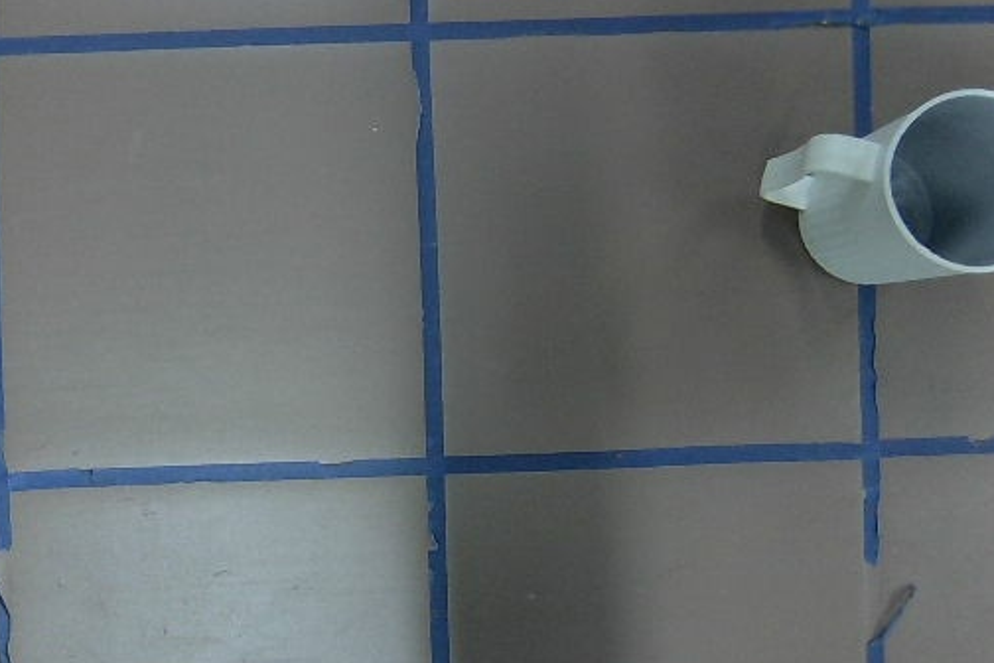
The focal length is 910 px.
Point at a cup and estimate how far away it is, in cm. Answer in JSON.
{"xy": [918, 182], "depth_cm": 49.1}
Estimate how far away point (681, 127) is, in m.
0.50
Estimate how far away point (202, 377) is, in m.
0.50
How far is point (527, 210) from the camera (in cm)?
50.4
